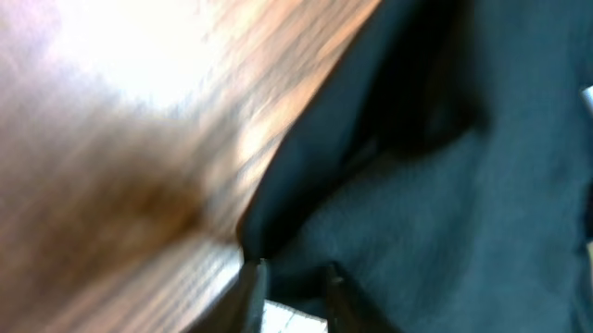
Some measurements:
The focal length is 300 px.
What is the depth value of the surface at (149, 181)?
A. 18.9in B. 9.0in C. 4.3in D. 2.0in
C
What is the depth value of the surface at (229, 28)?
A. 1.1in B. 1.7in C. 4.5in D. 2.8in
C
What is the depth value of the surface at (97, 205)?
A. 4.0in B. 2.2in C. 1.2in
A
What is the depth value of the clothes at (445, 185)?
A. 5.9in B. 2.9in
A
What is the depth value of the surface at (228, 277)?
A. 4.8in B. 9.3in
A
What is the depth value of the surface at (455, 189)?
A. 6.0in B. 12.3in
A
